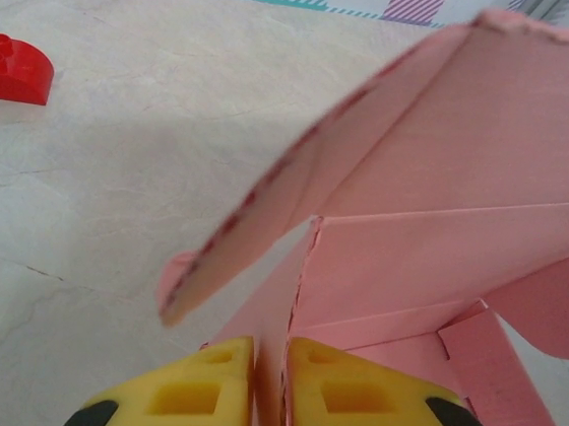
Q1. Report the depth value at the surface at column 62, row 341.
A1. 16.7 centimeters

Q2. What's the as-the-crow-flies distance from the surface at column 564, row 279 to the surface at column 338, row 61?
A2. 28.0 centimeters

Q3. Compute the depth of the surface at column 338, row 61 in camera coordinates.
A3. 38.1 centimeters

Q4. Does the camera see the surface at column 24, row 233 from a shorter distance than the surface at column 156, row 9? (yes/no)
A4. yes

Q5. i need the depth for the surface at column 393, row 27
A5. 46.9 centimeters

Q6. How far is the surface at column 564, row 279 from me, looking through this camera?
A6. 17.1 centimeters

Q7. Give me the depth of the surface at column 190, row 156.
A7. 25.0 centimeters

